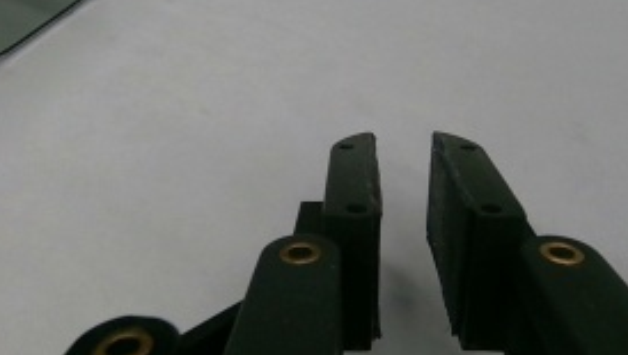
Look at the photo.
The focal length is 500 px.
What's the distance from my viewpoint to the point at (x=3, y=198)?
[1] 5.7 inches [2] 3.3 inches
[1] 5.7 inches

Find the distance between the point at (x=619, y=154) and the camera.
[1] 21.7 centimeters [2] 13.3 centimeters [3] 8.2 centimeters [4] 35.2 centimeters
[2] 13.3 centimeters

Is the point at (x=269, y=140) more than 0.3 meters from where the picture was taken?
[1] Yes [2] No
[2] No

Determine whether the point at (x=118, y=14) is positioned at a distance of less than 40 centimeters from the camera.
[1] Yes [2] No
[1] Yes

